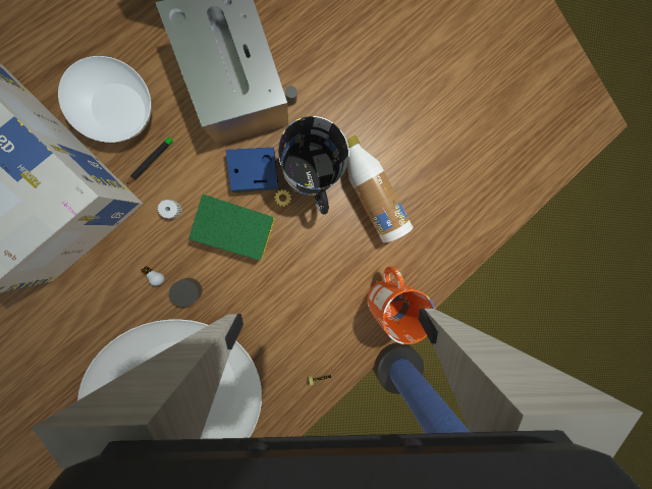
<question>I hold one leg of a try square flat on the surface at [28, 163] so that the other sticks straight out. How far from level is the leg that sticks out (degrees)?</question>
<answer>~90°</answer>
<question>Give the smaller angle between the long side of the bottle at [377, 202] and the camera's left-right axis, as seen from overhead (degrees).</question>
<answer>~60°</answer>
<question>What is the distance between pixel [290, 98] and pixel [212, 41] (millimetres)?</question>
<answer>~118 mm</answer>
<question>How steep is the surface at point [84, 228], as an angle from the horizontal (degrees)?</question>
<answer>~90°</answer>
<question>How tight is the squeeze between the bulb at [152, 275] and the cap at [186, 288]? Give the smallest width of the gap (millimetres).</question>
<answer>~16 mm</answer>
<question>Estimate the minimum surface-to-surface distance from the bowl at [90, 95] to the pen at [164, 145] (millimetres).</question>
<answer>~26 mm</answer>
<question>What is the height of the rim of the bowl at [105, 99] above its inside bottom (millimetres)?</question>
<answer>~26 mm</answer>
